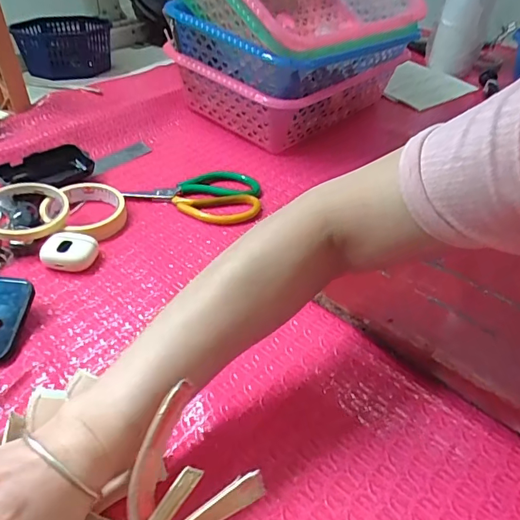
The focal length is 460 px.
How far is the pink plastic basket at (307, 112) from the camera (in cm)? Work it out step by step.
Edges: (164, 50), (405, 60)
True size: about 37.2 cm
Size in the image = sqrt((405 - 164)^2 + (60 - 50)^2) = 241 px
Depth = focal length * true size / size in the image = 460 * 37.2 / 241 = 71.0 cm
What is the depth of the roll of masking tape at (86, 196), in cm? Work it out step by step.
Edges: (44, 198), (125, 224)
True size: about 9.6 cm
Size in the image = sqrt((125 - 44)^2 + (224 - 198)^2) = 85 px
Depth = focal length * true size / size in the image = 460 * 9.6 / 85 = 52.0 cm
